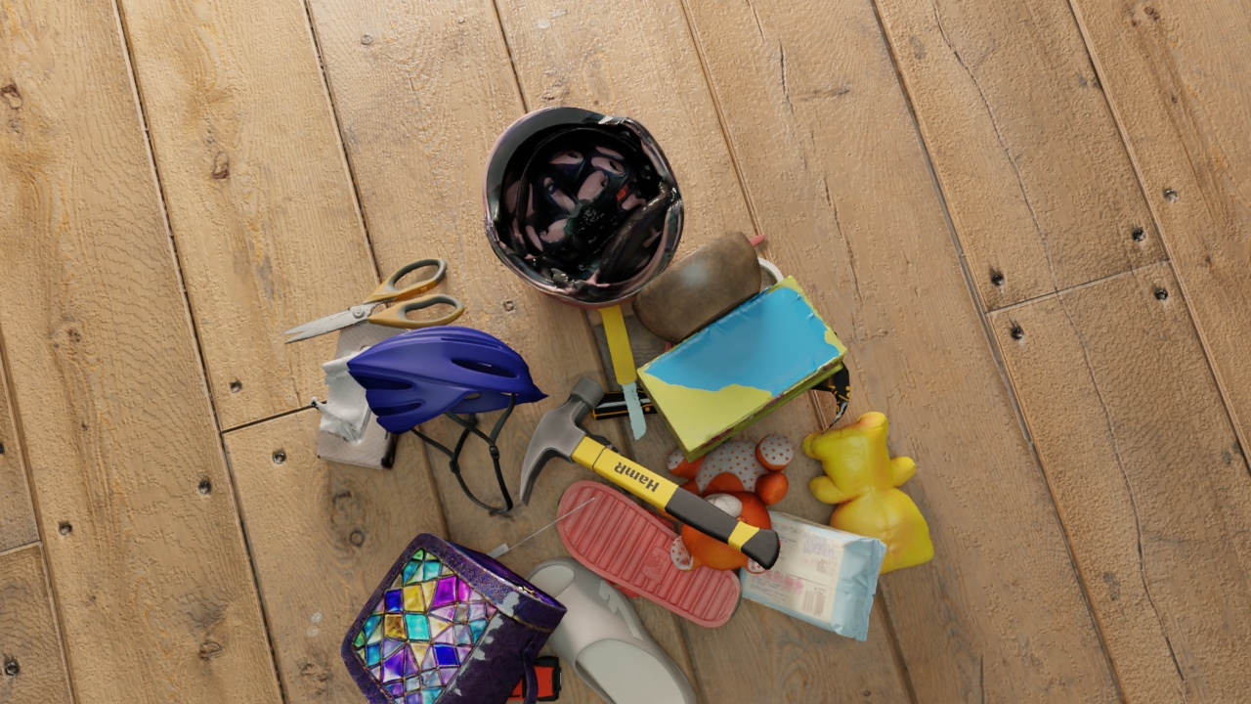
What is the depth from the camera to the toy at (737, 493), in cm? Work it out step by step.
Opposite edges: (732, 439), (731, 570)
Actual size across the line of sight ≈ 15.4 cm
Apparent size = √((732 - 731)² + (570 - 439)²) = 131 px
Focal length ≈ 900 px
Depth = focal length · actual size / apparent size = 900 · 15.4 / 131 = 105.8 cm
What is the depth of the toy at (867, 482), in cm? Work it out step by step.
Opposite edges: (860, 415), (917, 565)
Actual size across the line of sight ≈ 19.4 cm
Apparent size = √((917 - 860)² + (565 - 415)²) = 160 px
Depth = focal length · actual size / apparent size = 900 · 19.4 / 160 = 109.1 cm
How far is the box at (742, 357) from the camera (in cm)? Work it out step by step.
Opposite edges: (663, 417), (822, 318)
Actual size across the line of sight ≈ 22.0 cm
Apparent size = √((822 - 663)² + (417 - 318)²) = 187 px
Depth = focal length · actual size / apparent size = 900 · 22.0 / 187 = 105.9 cm
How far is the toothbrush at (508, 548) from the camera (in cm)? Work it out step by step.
Opposite edges: (490, 557), (593, 497)
Actual size across the line of sight ≈ 14.3 cm
Apparent size = √((593 - 490)² + (557 - 497)²) = 119 px
Depth = focal length · actual size / apparent size = 900 · 14.3 / 119 = 108.2 cm
